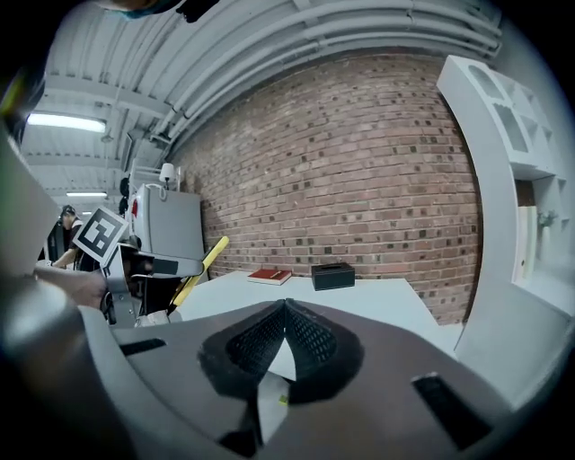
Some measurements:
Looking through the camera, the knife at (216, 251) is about 8.8 in away.
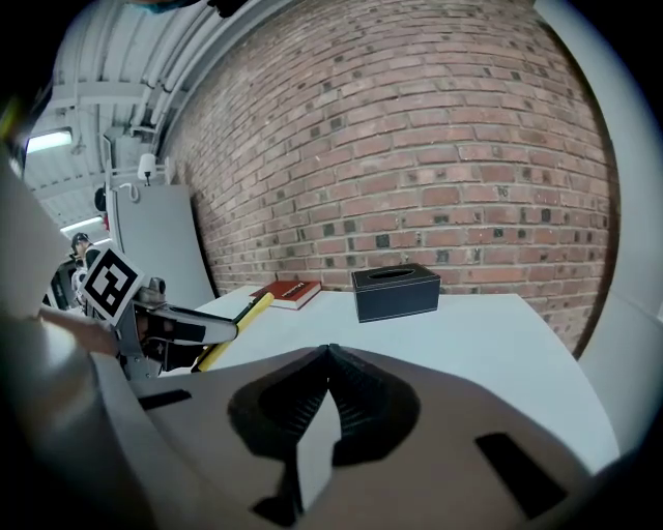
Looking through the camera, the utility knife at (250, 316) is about 7.7 in away.
